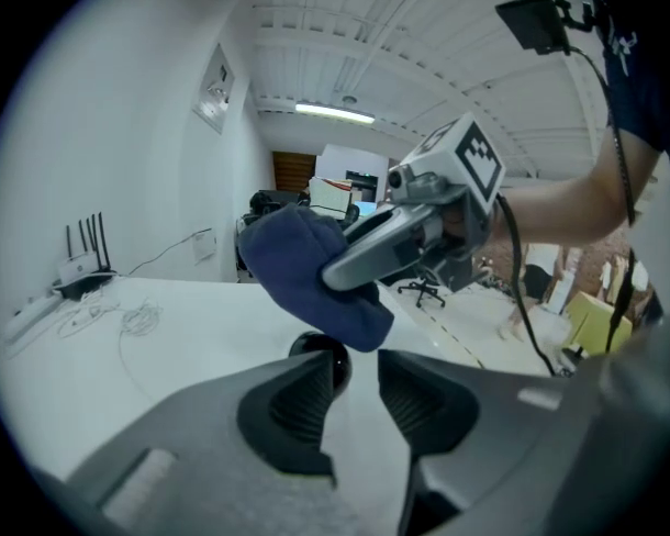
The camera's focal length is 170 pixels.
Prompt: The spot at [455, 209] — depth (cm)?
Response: approx. 10.9 centimeters

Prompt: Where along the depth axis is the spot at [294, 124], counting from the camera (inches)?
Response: approx. 104.1 inches

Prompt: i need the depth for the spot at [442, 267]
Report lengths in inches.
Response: approx. 5.7 inches

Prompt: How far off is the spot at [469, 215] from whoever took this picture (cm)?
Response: approx. 10.3 centimeters

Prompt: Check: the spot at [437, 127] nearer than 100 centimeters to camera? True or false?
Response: false

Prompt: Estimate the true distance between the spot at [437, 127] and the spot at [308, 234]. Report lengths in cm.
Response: approx. 384.5 centimeters

